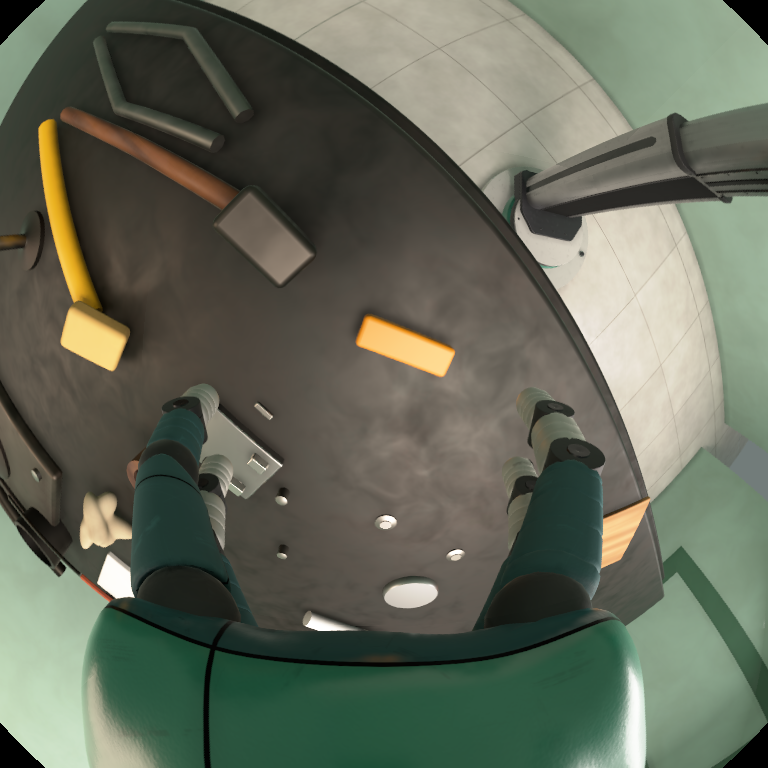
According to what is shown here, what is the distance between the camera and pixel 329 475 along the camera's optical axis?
14.38 inches

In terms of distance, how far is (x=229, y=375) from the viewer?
316 millimetres

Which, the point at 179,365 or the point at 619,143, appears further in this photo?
the point at 619,143

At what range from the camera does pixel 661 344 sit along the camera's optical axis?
112.4 cm

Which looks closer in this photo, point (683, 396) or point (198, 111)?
point (198, 111)

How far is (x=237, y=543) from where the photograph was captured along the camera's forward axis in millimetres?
415

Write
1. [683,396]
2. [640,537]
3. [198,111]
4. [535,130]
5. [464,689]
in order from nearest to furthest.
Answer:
[464,689] → [198,111] → [640,537] → [535,130] → [683,396]

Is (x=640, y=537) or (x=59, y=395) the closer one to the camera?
(x=59, y=395)

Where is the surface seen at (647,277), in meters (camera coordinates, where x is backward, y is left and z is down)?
(-1.007, -1.229, -0.497)

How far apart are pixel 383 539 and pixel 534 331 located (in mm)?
344

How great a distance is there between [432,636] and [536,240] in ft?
3.530

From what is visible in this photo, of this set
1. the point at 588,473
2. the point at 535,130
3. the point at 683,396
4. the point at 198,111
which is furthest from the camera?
the point at 683,396

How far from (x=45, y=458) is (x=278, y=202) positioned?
0.685 m

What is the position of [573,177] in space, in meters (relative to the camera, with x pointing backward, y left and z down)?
(-0.530, -0.459, -0.500)

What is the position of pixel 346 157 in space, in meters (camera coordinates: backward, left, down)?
(-0.241, 0.036, -0.219)

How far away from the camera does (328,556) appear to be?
16.67 inches

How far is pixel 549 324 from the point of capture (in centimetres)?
30.5

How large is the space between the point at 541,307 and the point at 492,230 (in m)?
0.098

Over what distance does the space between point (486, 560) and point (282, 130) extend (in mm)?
655

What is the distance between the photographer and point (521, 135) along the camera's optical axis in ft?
2.685

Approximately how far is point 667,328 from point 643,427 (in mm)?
567

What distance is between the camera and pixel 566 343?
0.313m

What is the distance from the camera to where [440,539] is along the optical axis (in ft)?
1.360
